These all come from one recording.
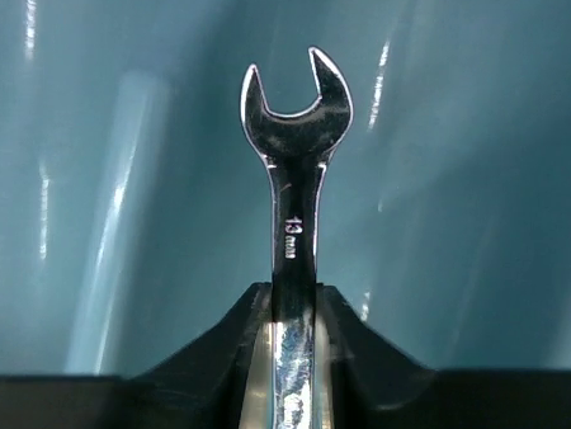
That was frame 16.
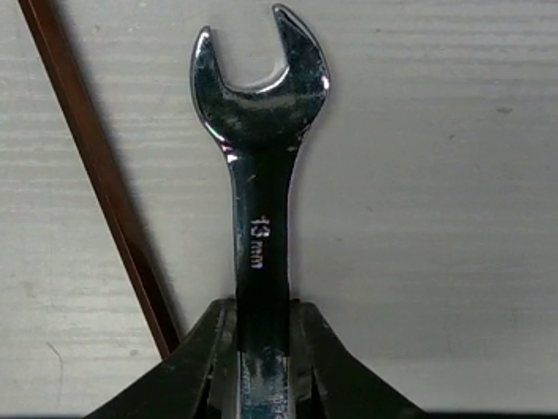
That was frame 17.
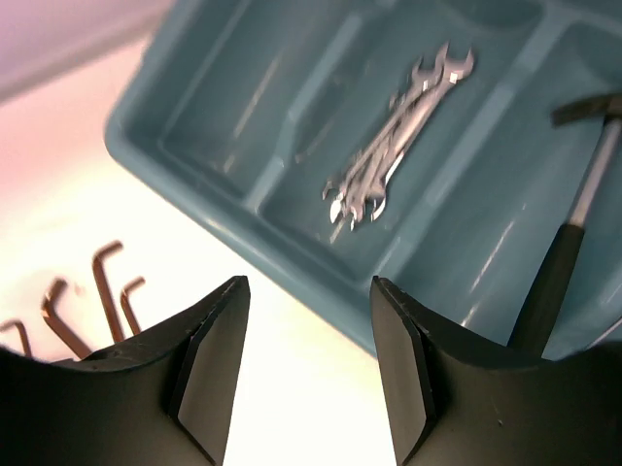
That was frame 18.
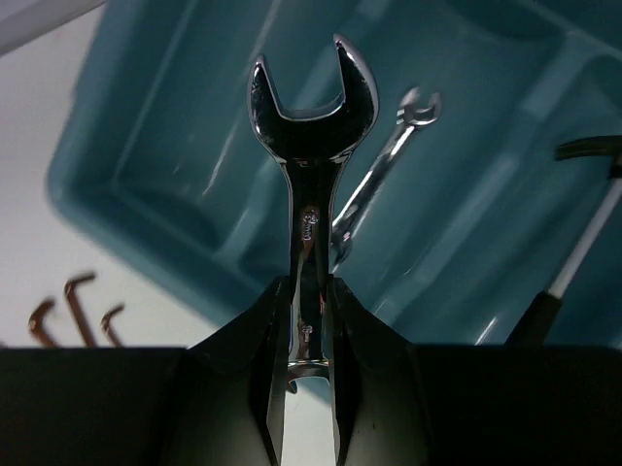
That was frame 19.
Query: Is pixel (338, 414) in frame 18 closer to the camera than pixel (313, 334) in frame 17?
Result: No.
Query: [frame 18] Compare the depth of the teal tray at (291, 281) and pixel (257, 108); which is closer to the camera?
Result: The teal tray at (291, 281).
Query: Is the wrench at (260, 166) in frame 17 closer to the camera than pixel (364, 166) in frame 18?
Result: Yes.
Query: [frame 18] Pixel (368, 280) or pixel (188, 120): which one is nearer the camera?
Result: Pixel (368, 280).
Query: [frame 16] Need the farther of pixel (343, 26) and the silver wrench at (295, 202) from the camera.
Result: Pixel (343, 26).
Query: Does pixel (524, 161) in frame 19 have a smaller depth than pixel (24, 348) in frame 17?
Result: No.
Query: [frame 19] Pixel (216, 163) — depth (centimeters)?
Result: 31.4 centimeters.
